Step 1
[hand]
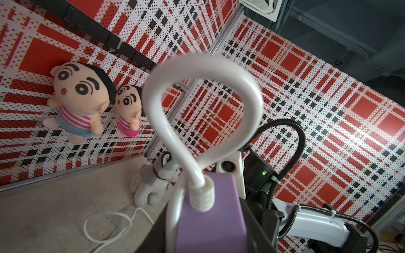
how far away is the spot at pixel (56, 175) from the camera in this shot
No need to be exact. 19 in
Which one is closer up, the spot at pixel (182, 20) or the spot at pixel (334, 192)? the spot at pixel (182, 20)
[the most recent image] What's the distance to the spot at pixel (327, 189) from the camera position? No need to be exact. 26 in
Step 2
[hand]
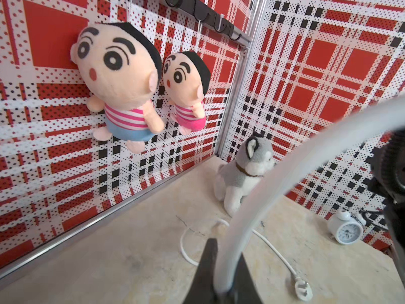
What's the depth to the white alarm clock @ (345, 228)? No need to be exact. 19 in
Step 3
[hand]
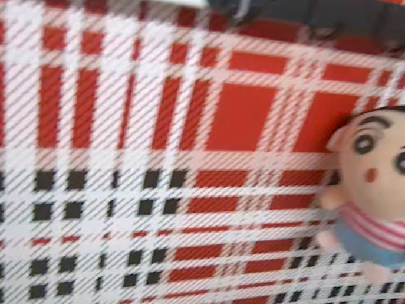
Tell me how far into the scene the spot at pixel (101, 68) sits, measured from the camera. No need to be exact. 13 in
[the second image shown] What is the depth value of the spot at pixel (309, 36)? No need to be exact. 21 in
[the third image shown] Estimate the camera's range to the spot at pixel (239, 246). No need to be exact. 21 in
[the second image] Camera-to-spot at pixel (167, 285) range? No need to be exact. 13 in
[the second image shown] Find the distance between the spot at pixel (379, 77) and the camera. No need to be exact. 18 in
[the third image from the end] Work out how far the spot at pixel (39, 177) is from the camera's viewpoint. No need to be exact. 17 in
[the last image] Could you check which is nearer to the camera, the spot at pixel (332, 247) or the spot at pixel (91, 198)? the spot at pixel (91, 198)
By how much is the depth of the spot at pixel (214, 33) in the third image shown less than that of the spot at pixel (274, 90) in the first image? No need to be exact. 14 in
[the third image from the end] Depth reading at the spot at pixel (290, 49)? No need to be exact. 27 in
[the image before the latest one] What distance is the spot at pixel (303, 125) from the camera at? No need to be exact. 24 in
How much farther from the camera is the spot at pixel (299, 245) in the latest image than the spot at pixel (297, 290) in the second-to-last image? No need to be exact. 9 in
